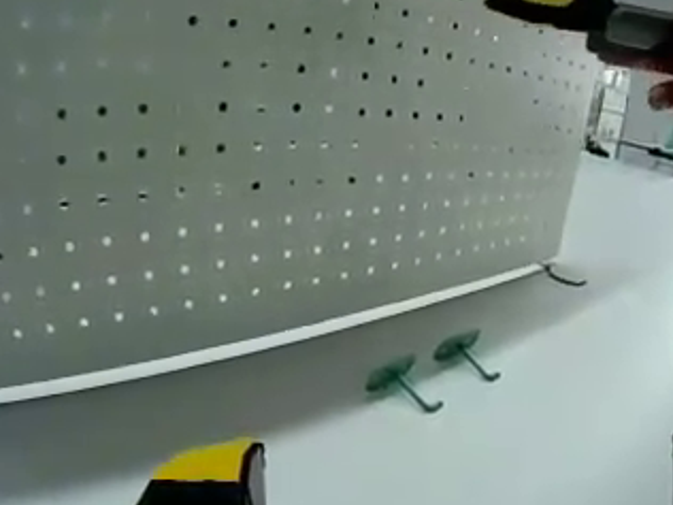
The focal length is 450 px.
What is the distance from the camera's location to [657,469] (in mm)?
215

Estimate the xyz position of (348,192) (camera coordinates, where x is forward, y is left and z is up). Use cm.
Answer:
(33.9, -0.8, 4.5)

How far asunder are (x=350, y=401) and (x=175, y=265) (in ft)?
0.484

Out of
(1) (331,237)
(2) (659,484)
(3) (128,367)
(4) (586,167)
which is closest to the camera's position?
(2) (659,484)

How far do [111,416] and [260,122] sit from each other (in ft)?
0.710

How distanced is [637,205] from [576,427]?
91.0 centimetres

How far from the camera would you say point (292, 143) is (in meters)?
0.303

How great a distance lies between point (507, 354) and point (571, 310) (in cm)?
13.1

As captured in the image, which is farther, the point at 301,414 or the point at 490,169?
the point at 490,169

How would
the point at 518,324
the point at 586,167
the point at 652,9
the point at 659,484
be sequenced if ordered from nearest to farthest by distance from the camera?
the point at 652,9 → the point at 659,484 → the point at 518,324 → the point at 586,167

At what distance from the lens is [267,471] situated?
9.36 inches

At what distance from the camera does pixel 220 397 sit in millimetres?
294

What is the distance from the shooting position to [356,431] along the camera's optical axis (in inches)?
10.72

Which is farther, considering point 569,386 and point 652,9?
point 569,386

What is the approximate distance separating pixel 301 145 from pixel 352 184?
0.178 feet

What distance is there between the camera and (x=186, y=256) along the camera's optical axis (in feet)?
0.956

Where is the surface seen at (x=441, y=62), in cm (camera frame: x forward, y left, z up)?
(33.1, -7.8, 15.2)

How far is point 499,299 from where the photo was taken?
44.6 cm

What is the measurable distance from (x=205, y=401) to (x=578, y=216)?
759mm

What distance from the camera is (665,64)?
0.602ft

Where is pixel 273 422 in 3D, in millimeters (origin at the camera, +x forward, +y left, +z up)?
(275, 45, -107)

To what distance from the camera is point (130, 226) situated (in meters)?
0.264

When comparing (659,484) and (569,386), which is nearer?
(659,484)
